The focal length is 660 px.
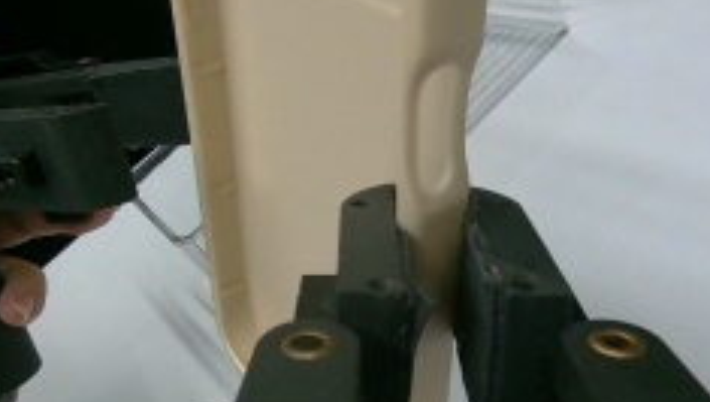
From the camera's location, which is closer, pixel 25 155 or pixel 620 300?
pixel 25 155

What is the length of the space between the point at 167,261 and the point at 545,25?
0.280 meters

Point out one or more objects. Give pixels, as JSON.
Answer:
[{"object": "rim wall", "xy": [442, 216]}]

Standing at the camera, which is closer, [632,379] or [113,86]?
[632,379]

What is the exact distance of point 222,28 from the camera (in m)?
0.122

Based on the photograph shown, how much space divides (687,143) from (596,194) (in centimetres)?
4.5

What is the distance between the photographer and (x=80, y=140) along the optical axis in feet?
0.462

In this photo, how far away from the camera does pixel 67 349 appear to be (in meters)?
0.410

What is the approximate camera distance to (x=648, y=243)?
0.853ft

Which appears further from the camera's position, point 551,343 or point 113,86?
point 113,86

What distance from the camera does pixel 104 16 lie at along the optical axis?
103.1cm

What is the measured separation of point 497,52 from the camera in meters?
0.405

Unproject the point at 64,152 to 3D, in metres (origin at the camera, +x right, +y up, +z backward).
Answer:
(-0.061, 0.010, -0.140)

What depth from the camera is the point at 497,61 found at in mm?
398

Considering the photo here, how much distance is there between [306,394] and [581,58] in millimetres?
346

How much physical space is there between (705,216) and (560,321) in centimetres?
21.9

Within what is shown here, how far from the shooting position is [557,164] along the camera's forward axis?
0.315m

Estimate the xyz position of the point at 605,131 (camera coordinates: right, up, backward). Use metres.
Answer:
(0.122, 0.034, -0.315)
